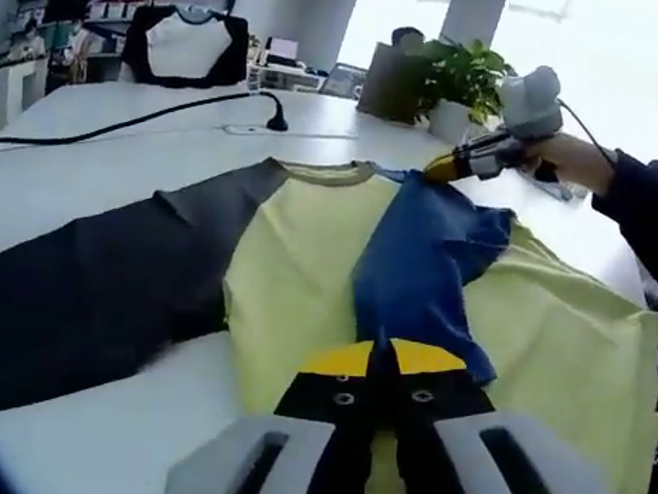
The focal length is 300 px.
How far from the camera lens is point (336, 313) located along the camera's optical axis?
0.162 m

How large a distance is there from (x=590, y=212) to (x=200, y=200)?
3.030ft

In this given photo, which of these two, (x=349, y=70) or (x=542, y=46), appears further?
(x=349, y=70)

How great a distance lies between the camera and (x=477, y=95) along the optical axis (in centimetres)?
74.1

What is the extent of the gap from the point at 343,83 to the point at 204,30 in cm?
221.9

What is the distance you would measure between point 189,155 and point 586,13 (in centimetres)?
284.1

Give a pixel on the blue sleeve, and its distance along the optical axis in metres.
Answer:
[419,276], 0.174 metres

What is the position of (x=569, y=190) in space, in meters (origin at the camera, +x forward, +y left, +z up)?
(0.604, -0.649, 0.136)

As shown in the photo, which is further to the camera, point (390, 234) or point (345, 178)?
point (345, 178)

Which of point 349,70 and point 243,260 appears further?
point 349,70

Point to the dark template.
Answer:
[78, 290]

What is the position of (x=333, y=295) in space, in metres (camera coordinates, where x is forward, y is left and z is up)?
(0.172, -0.002, -0.029)

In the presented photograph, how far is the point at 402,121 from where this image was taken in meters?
0.938

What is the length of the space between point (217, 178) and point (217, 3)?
506.0 cm

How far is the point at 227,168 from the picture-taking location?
29.4 centimetres

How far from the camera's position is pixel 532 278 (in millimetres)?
219

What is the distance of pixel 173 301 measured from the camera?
0.139m

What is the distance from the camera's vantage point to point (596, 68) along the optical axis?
1230mm

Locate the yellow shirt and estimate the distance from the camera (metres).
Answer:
(294, 283), 0.174 metres

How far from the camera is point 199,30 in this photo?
0.763m
